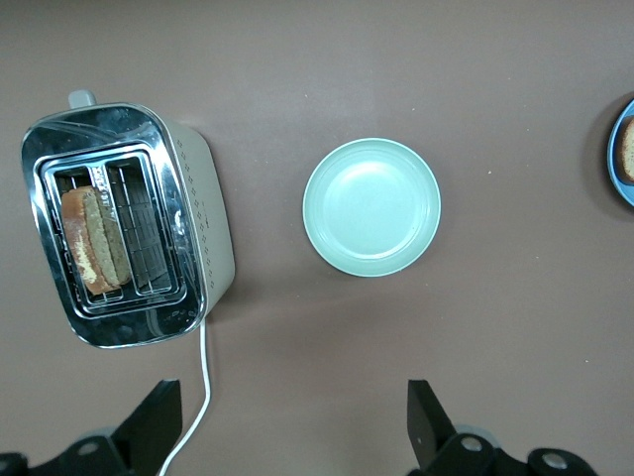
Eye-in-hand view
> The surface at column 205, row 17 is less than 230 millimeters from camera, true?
no
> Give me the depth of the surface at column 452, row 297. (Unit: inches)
~23.6 inches
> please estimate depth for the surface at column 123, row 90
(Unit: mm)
~540 millimeters
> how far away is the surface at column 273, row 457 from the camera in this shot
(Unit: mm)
~632 millimeters
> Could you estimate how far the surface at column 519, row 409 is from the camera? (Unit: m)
~0.631 meters
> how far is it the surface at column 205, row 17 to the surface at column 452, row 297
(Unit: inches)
~21.5 inches
